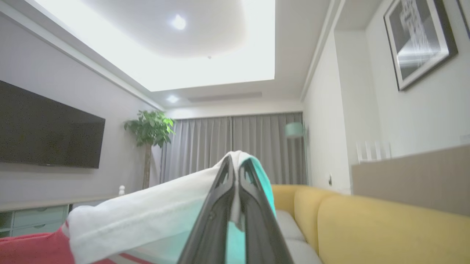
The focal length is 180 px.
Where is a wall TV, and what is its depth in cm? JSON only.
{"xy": [48, 132], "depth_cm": 181.9}
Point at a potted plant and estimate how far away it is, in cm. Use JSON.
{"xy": [149, 128], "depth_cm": 311.0}
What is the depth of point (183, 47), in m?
2.290
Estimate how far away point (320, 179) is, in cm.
231.8
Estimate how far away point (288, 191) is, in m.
2.442
